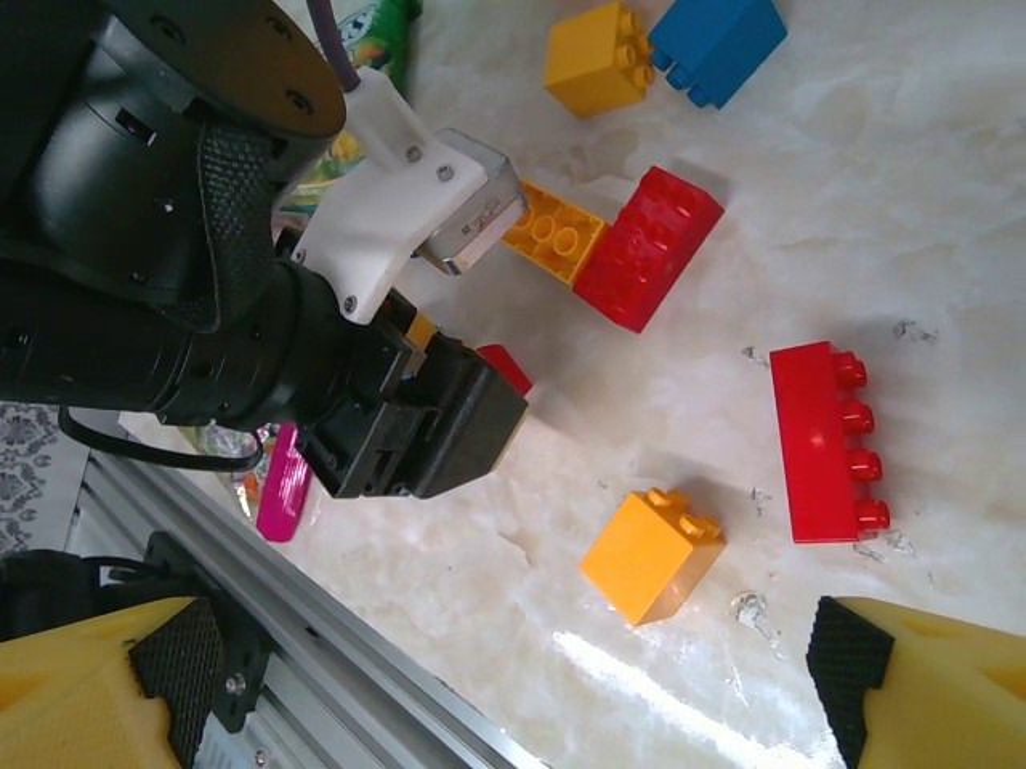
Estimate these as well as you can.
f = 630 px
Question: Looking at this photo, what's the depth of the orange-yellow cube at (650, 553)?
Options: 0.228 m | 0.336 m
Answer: 0.228 m

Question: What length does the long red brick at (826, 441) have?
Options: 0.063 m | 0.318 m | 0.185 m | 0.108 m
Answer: 0.063 m

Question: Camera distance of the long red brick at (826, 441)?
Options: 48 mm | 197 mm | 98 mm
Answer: 197 mm

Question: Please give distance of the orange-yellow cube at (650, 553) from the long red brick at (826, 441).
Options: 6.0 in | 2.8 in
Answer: 2.8 in

